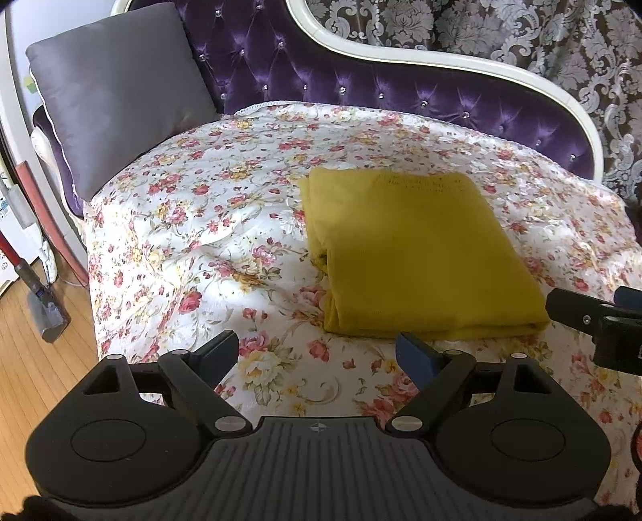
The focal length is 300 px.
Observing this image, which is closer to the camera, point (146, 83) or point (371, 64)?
point (146, 83)

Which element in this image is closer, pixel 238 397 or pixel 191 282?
pixel 238 397

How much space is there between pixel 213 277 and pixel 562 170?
70.2 centimetres

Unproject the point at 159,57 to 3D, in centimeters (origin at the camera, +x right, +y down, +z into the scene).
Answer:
(-31.5, -41.7, 42.0)

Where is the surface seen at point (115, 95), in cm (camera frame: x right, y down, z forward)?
(-35.8, -30.4, 37.3)

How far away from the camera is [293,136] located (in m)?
0.50

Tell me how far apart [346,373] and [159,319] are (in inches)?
8.61

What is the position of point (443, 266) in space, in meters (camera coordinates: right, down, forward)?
(0.102, -0.001, 0.228)

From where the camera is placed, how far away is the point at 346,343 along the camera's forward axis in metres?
0.20

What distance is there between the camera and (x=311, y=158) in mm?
434

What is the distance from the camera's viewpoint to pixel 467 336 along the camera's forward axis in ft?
0.65

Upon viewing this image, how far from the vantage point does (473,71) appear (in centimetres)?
48.2

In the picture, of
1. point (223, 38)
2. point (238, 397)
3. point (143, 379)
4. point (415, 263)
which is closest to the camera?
point (143, 379)

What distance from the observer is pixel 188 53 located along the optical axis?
18.79 inches

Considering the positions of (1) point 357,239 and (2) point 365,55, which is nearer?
(1) point 357,239

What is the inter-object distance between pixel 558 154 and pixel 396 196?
531 mm

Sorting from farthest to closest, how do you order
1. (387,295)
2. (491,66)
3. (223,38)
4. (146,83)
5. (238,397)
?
(223,38), (491,66), (146,83), (387,295), (238,397)

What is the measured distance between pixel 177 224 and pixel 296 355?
0.25 meters

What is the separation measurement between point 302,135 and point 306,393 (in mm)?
456

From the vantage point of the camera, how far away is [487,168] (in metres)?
0.44

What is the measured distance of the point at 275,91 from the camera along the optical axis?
25.05 inches

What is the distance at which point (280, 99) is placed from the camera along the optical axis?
0.65 m

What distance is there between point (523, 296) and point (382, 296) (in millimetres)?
124
